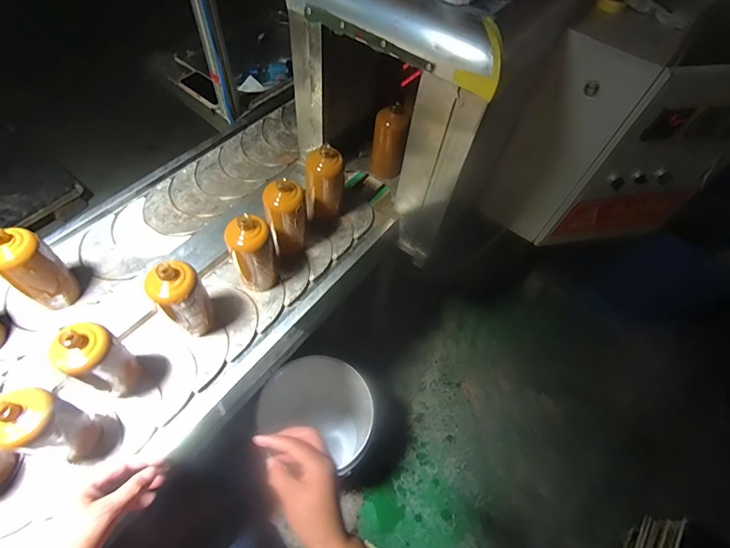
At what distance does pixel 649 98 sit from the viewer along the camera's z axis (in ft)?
2.33

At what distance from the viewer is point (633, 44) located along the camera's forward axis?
70.2 cm

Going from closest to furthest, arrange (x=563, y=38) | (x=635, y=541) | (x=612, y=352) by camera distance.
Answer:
(x=563, y=38), (x=635, y=541), (x=612, y=352)

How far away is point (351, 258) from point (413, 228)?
0.17 metres

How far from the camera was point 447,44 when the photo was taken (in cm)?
59.8

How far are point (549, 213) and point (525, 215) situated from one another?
0.204 feet

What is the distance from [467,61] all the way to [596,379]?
124.6 cm

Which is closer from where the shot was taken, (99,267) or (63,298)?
(63,298)

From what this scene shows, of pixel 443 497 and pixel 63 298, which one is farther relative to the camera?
pixel 443 497

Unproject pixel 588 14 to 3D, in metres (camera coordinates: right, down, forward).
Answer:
(0.431, -0.500, 0.761)

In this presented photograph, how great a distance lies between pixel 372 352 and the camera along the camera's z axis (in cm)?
136.9

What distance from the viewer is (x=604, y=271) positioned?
144.3 centimetres

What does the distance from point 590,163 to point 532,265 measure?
0.74 m

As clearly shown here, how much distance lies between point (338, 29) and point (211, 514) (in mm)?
1178

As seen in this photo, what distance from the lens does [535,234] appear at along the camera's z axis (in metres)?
1.05

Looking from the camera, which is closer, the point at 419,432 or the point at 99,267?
the point at 99,267

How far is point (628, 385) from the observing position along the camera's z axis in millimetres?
1328

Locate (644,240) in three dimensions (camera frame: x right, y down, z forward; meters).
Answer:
(0.968, -0.117, 1.367)

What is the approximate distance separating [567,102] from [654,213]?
47.4 centimetres

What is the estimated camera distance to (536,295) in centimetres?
153.4

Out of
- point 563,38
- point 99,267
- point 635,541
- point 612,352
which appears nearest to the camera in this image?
point 563,38

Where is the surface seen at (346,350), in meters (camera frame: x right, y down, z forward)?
(-0.062, 0.257, 1.320)

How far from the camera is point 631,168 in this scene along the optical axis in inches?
33.53
